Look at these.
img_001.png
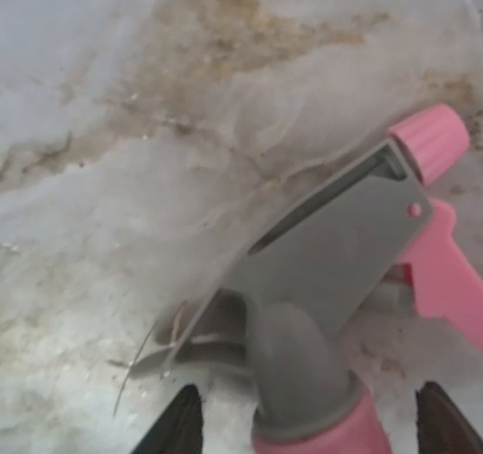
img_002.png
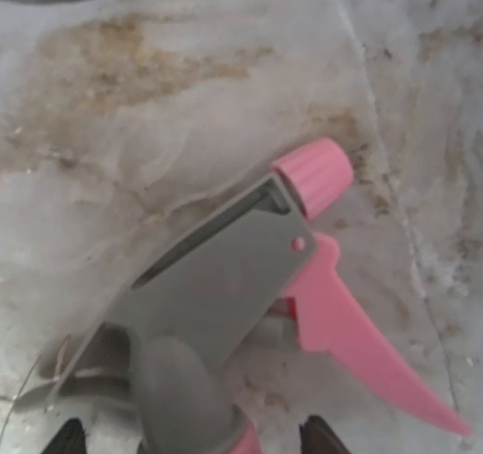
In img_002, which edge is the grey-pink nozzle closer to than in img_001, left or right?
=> left
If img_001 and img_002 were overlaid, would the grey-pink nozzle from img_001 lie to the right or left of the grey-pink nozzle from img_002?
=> right
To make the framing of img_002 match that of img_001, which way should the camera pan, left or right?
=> left
